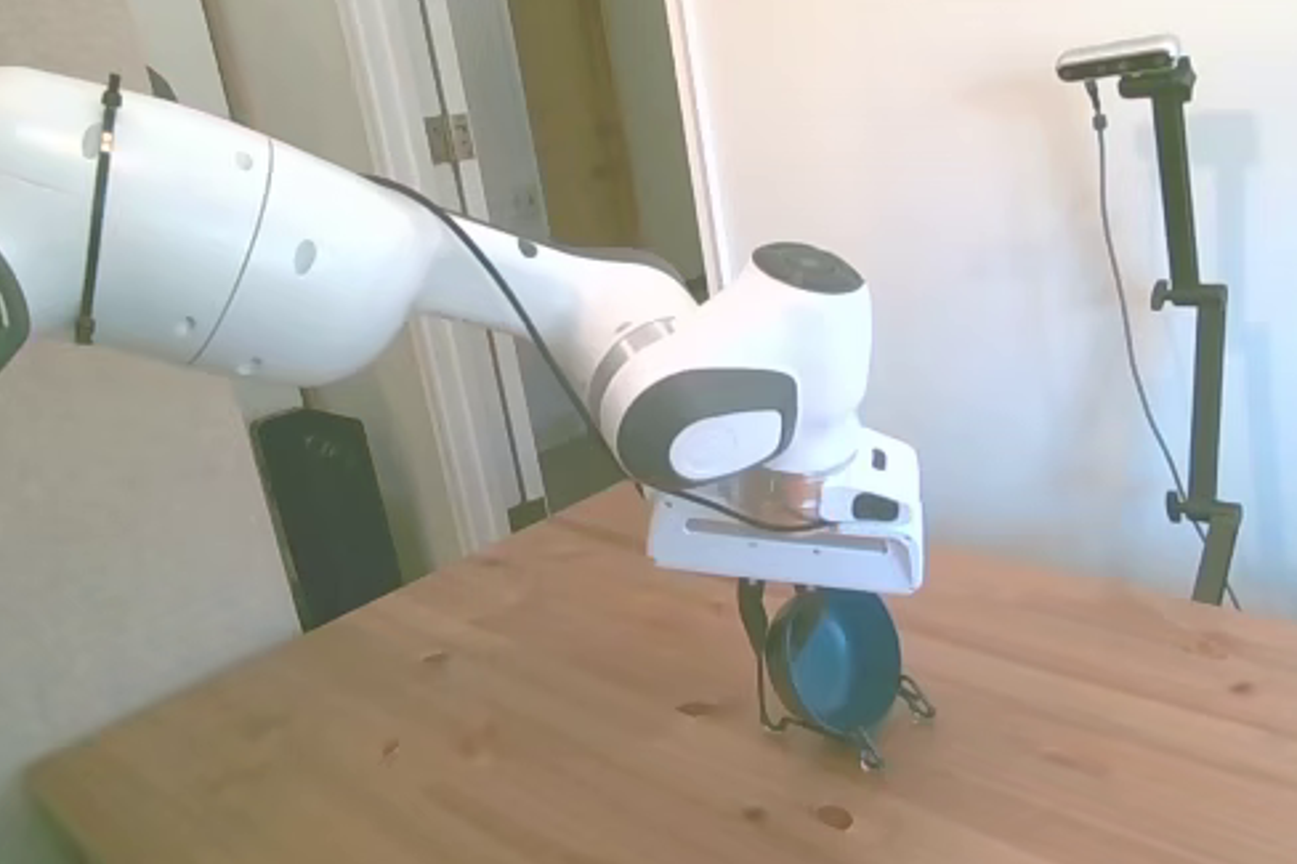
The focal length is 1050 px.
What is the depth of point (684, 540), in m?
0.741
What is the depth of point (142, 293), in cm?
41.7
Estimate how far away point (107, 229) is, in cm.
40.3
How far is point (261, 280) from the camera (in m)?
0.434
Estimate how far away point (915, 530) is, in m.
0.706
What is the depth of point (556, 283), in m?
0.647
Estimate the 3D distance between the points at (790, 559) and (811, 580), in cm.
2.5
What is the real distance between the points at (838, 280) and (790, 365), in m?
0.057
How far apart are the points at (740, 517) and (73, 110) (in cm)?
45.1
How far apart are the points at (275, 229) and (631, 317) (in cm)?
22.7
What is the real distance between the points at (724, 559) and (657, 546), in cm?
4.8
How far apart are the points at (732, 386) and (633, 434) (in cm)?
6.1
